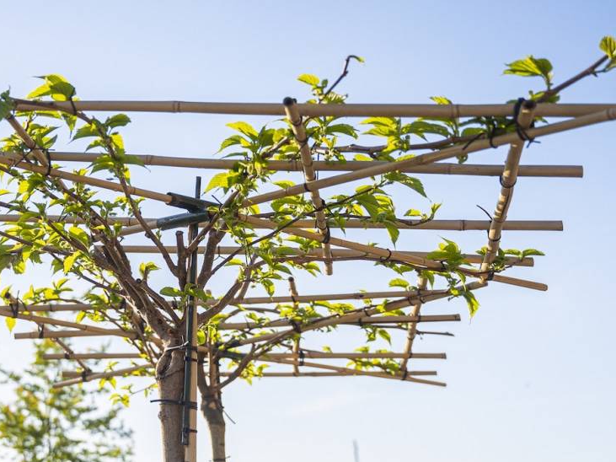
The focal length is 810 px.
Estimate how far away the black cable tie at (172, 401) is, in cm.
288.3
